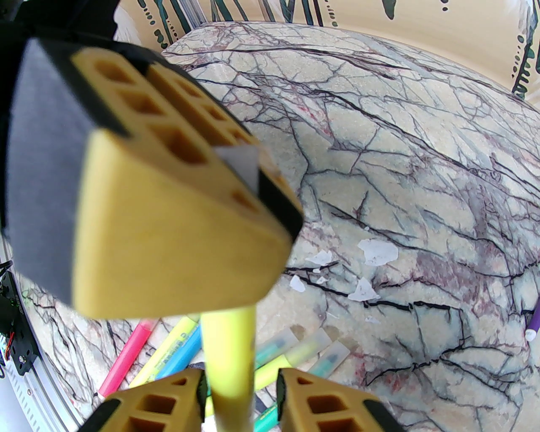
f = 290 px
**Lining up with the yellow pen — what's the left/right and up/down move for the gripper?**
Left 0.6cm, then up 1.6cm

